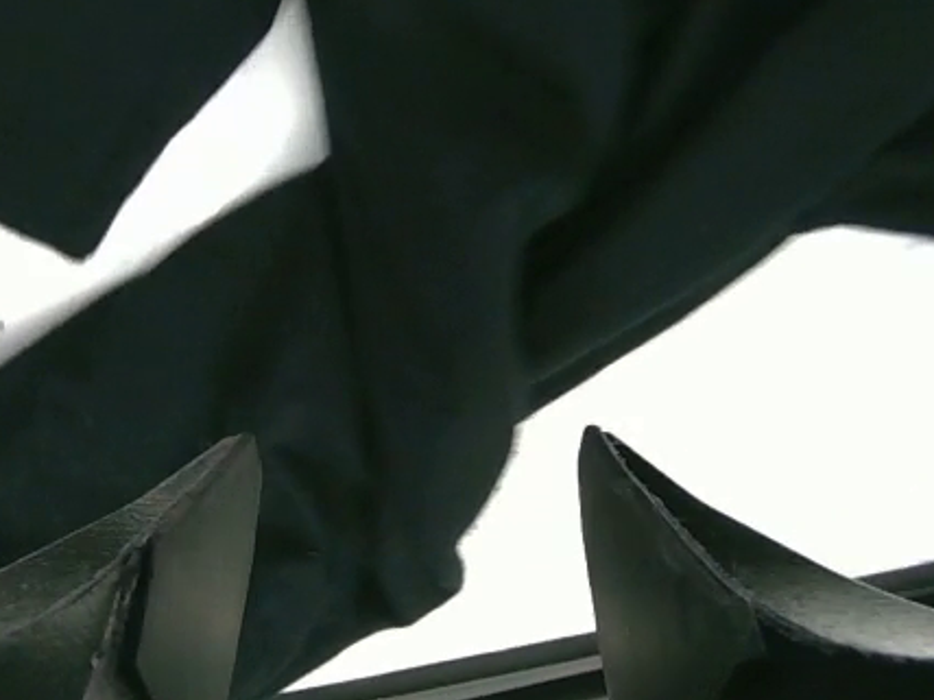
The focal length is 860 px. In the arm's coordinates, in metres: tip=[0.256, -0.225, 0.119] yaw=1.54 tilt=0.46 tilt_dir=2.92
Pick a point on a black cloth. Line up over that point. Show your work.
Black cloth: at (633, 53)
Going straight down, the gripper lands at: (387, 282)
Gap right in the image ≈ 0.064 m
Gap up in the image ≈ 0.058 m
Image right, in the arm's axes = (cos(yaw), sin(yaw)) = (cos(1.54), sin(1.54)) = (0.031, 1.000)
Image up, in the arm's axes = (-sin(yaw), cos(yaw)) = (-1.000, 0.031)
Move = gap right * image right + gap up * image up = 0.064 * (0.031, 1.000) + 0.058 * (-1.000, 0.031) = (-0.056, 0.066) m
New position = tip + move = (0.256, -0.225) + (-0.056, 0.066) = (0.200, -0.159) m
Length of the move = sqrt((-0.056)^2 + 0.066^2) = 0.087 m
Lined up already (within 0.02 m)? 0.087 >= 0.02, so no
